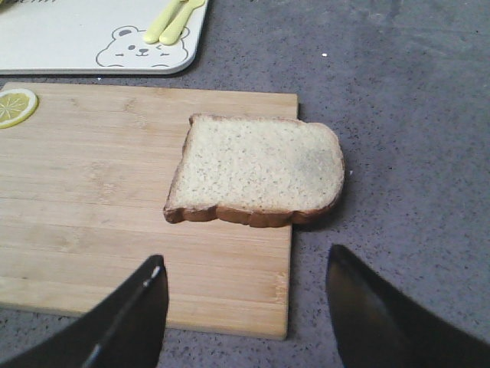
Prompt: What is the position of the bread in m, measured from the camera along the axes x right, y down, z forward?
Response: 0.012, -0.003, 0.310

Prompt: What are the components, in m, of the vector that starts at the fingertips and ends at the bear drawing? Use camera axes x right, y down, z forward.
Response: -0.131, -0.196, 0.366

